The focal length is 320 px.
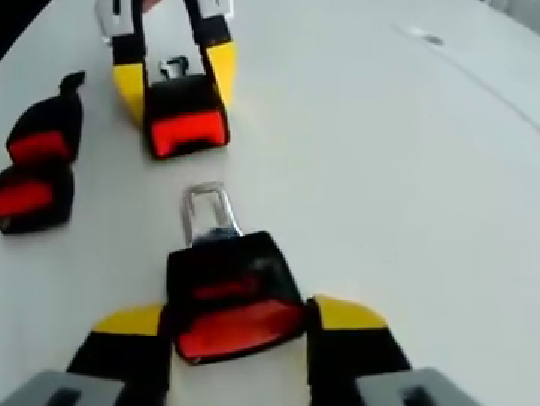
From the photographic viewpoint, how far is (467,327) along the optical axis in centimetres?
12.8

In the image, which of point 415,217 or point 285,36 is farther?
point 285,36

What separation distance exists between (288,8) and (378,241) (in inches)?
15.67

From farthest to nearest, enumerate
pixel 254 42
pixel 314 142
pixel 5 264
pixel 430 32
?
pixel 430 32 > pixel 254 42 > pixel 314 142 > pixel 5 264

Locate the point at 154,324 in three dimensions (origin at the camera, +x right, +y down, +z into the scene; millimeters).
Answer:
(-35, 39, 89)

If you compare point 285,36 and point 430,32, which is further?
point 430,32

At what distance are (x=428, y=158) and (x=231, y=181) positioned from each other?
0.139 m

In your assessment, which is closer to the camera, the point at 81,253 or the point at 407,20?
the point at 81,253

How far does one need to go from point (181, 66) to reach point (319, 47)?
0.154 metres

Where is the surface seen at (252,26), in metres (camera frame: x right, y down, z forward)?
(-0.017, -0.221, 0.352)

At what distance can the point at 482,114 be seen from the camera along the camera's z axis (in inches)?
9.86

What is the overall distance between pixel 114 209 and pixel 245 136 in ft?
0.323

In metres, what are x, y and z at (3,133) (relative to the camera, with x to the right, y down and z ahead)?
(-0.240, -0.056, 0.206)

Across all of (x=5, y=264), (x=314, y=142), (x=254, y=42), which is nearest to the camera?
(x=5, y=264)

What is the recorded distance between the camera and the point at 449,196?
0.182m

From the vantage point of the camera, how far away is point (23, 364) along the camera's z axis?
100mm

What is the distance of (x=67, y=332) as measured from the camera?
0.116 m

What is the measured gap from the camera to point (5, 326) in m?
0.109

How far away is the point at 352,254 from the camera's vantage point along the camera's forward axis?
0.155 meters

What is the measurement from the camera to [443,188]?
0.612 ft

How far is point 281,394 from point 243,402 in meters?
0.015

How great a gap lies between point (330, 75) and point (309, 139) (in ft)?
0.330

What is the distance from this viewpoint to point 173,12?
15.90 inches
